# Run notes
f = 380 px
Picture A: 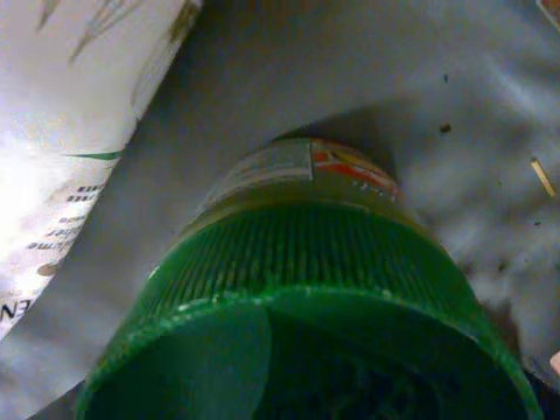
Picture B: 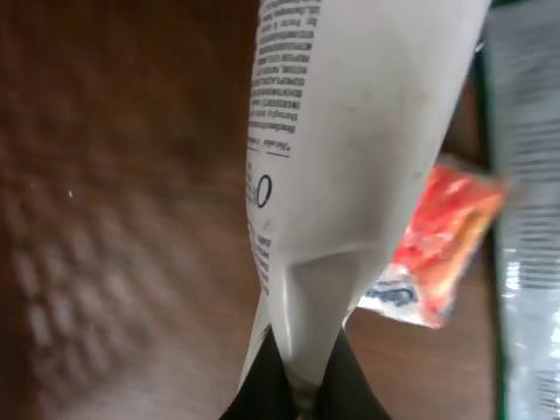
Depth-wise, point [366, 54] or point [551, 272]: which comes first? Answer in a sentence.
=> I'd say point [366, 54].
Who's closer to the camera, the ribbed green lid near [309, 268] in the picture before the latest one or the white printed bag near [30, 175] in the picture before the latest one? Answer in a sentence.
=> Pretty sure it's the ribbed green lid.
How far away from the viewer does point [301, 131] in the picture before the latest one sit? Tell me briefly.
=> 0.116 metres.
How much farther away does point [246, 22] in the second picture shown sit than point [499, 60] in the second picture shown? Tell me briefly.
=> About 0.025 metres further away.
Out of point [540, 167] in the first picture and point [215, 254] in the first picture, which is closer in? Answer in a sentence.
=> It looks like point [215, 254] in the first picture is nearer.
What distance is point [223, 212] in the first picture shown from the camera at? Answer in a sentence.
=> That's 0.076 metres.
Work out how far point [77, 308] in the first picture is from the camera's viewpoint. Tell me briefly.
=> About 0.146 metres from the camera.
